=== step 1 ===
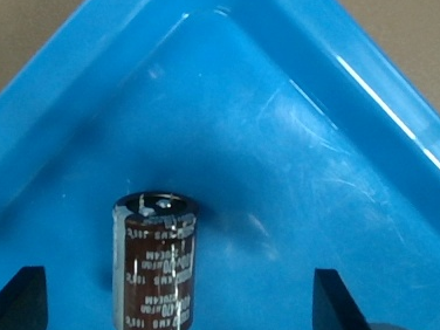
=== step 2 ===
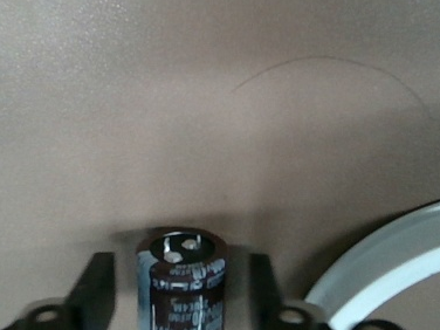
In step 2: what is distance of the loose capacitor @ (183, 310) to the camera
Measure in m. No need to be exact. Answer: 0.14 metres from the camera.
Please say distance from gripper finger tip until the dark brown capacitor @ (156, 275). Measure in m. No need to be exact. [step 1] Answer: Close to 0.02 metres.
